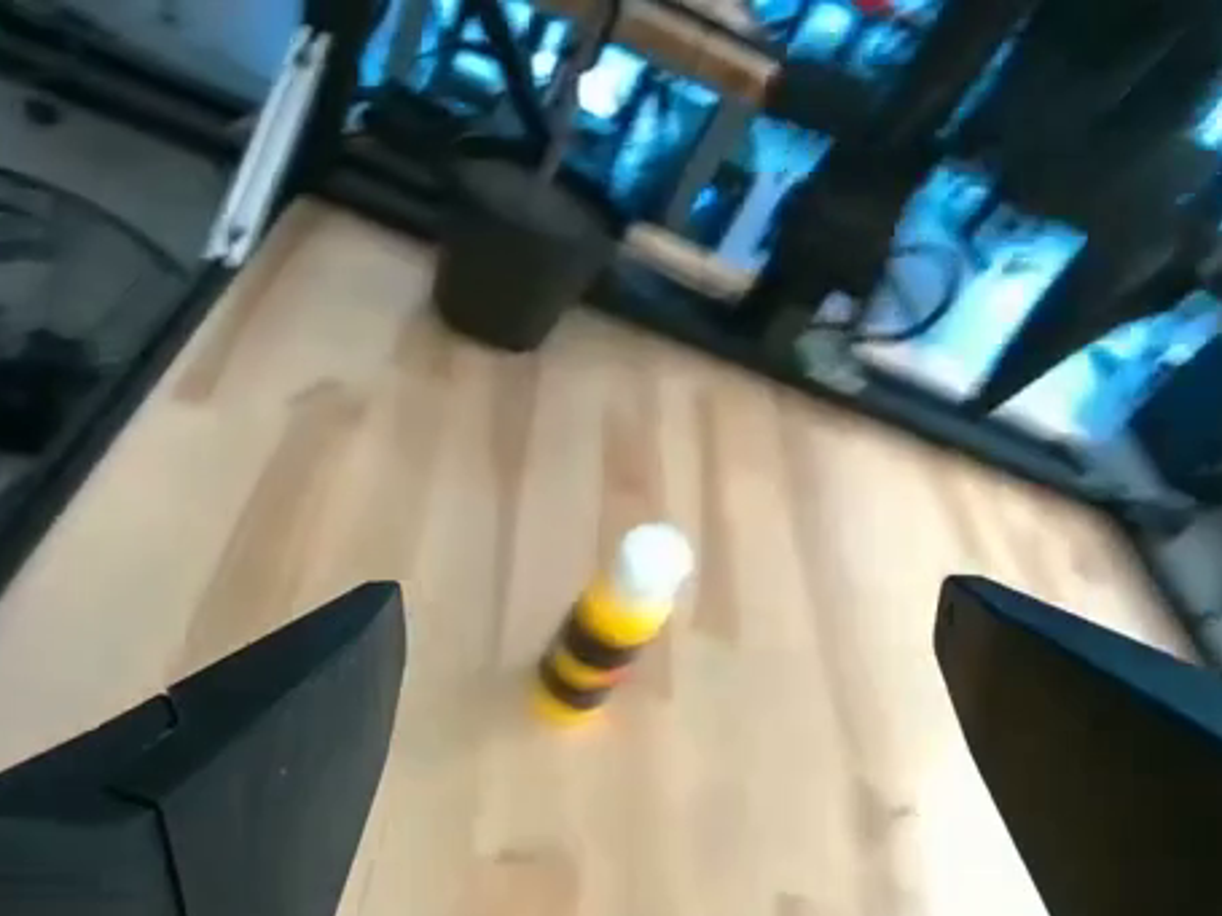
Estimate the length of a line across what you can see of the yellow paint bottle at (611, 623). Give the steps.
True size ≈ 3.0 cm
Endpoints: (578, 599), (641, 645)
Apparent size = √((641 − 578)² + (645 − 599)²) = 78 px
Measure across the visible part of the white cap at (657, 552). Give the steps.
True size ≈ 2.9 cm
Endpoints: (643, 599), (666, 525)
Apparent size = √((666 − 643)² + (599 − 525)²) = 77 px
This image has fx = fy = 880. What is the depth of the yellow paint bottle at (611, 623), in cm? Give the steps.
Distance = focal length × true size / apparent size = 880 × 3.0 / 78 = 33.8 cm
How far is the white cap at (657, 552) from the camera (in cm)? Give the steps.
Distance = focal length × true size / apparent size = 880 × 2.9 / 77 = 33.1 cm
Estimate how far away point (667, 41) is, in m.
1.450
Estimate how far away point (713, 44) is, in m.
1.486
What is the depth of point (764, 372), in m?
0.692
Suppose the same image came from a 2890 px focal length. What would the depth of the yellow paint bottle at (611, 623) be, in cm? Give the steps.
Distance = focal length × true size / apparent size = 2890 × 3.0 / 78 = 111.2 cm
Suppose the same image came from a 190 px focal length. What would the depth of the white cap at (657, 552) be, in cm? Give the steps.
Distance = focal length × true size / apparent size = 190 × 2.9 / 77 = 7.2 cm
